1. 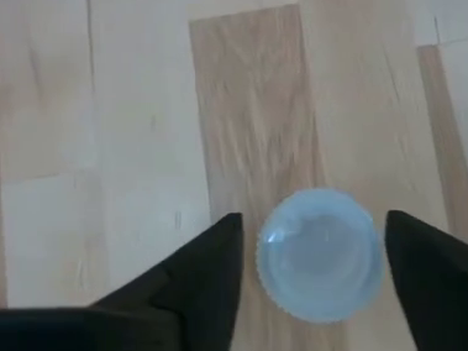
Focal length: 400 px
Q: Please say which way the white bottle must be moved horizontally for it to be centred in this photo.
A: left
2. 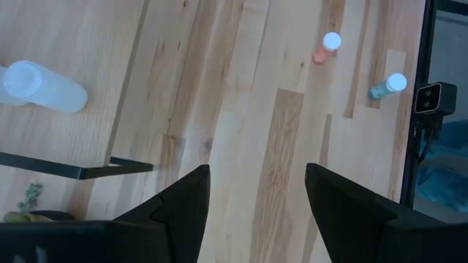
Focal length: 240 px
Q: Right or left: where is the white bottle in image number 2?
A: left
